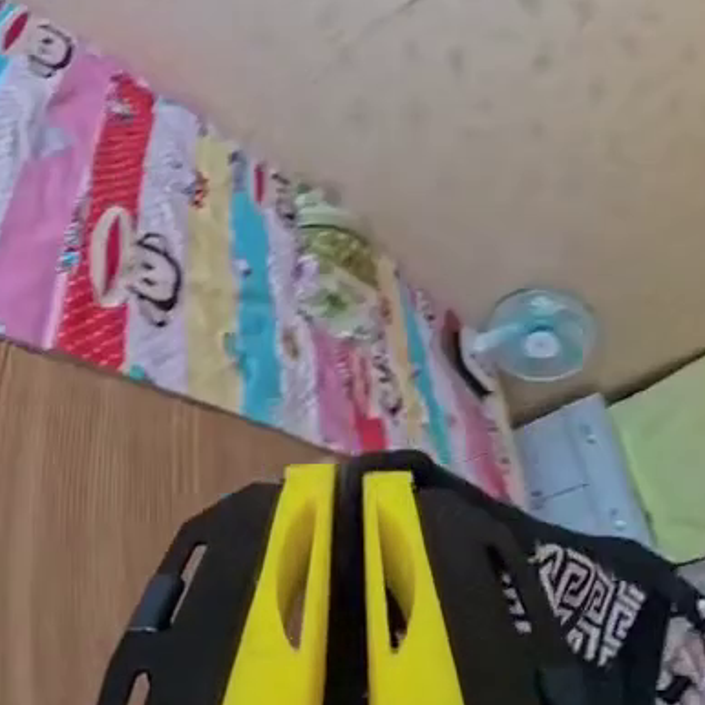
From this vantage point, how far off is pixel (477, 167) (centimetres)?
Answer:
152.2
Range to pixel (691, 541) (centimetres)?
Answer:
214.1
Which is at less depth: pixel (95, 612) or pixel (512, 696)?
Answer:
pixel (512, 696)
